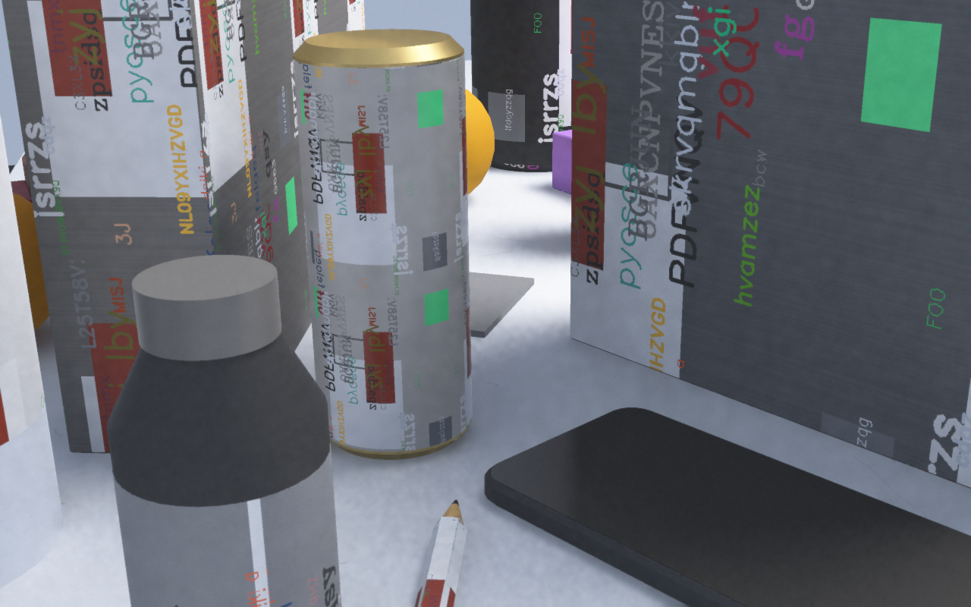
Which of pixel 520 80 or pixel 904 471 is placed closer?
pixel 904 471

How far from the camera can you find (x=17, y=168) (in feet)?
2.599

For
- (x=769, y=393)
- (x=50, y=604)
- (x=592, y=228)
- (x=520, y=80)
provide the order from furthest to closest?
(x=520, y=80) → (x=592, y=228) → (x=769, y=393) → (x=50, y=604)

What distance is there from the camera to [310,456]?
0.254 metres

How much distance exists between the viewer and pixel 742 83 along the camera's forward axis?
1.297ft

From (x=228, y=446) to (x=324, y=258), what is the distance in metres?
0.138

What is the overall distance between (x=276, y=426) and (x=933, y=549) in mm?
185

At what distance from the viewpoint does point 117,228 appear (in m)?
0.371

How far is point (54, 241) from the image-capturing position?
0.374 metres

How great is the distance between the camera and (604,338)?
0.475 meters

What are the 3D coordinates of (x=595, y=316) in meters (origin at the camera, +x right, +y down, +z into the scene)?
(0.044, 0.005, 0.476)

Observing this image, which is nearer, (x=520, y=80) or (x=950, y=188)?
(x=950, y=188)

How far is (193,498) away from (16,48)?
179 mm

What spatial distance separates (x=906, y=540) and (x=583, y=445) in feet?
0.338

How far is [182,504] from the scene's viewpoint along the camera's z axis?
0.799 ft

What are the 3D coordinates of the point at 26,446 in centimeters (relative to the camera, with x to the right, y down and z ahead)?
(-12.7, 3.9, 32.8)

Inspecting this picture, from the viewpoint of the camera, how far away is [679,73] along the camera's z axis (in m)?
0.414

